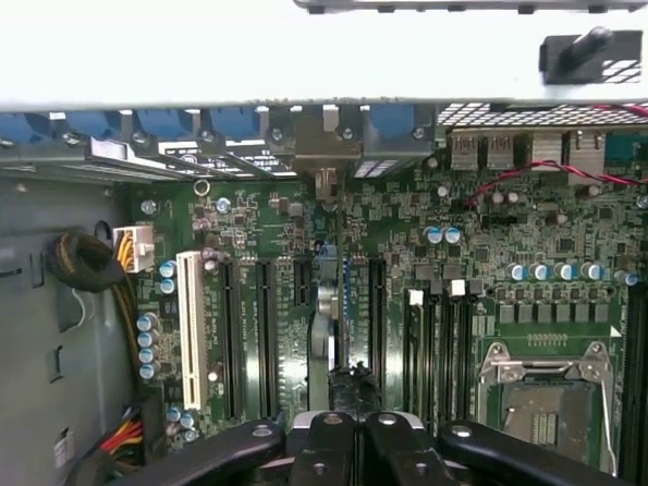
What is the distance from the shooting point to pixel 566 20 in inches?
3.21

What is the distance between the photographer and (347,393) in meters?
0.138

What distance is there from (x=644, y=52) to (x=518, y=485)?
0.291 ft

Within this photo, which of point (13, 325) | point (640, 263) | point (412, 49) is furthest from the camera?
point (640, 263)

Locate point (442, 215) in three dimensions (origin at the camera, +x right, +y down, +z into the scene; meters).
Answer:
(0.064, -0.015, 0.233)

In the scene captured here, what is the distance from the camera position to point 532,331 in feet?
0.772

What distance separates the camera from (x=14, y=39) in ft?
0.273

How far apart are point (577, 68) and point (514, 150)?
14.0 centimetres

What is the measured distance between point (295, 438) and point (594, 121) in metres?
0.180

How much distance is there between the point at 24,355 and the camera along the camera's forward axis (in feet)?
0.547

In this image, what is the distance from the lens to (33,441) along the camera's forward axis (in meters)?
0.170

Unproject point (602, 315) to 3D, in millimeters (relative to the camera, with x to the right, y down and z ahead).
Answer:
(152, 39, 230)

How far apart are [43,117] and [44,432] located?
0.133m

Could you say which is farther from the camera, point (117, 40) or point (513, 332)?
point (513, 332)

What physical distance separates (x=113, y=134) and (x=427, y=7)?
0.652 feet

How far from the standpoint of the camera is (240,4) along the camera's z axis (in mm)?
246

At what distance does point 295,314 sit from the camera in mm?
239

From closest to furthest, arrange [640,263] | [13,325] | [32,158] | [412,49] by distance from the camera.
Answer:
[412,49], [32,158], [13,325], [640,263]

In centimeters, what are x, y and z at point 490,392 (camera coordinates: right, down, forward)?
(9.4, 8.4, 23.8)

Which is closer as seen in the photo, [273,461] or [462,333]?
[273,461]

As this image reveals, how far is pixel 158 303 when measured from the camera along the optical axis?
24.0cm

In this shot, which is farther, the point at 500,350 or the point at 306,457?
the point at 500,350

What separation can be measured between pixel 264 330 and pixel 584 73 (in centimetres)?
19.6
